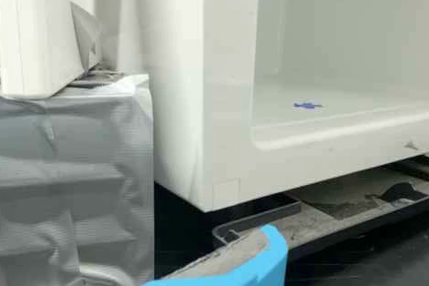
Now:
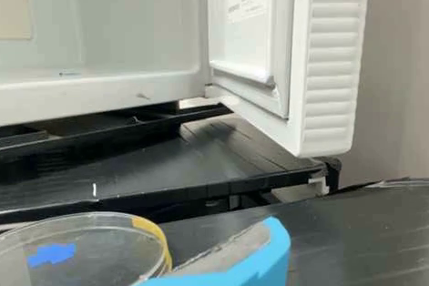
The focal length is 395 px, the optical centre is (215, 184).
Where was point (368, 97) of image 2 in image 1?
out of view
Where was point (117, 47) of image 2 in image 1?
[334, 61]
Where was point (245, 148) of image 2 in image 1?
out of view
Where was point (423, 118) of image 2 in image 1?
out of view
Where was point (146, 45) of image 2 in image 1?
[385, 63]
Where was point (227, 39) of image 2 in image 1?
out of view
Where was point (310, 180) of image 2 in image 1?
out of view
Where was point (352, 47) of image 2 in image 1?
out of view
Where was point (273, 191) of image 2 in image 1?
out of view
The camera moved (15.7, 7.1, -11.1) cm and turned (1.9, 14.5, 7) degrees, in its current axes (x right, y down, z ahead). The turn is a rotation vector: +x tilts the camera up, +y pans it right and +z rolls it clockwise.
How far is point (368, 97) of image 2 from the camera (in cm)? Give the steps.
In image 1: out of view, so can't triangulate
Estimated depth ≈ 36.8 cm
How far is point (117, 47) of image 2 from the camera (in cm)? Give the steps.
In image 1: (334, 61)
Lens distortion: small
With the camera's turn undone = (334, 61) rotated by (-1.9, -14.5, -7) degrees = (216, 73)
Disparity in x = 216 - 117 = 99 px
Pixels from centre = 216 - 215 = 1 px
Depth = (focal length * move right - pixels from centre * move ahead) / disparity = (395 * 15.7 - 1 * (-11.1)) / 99 = (6201.5 - (-11.1)) / 99 = 6212.6 / 99 = 62.8 cm
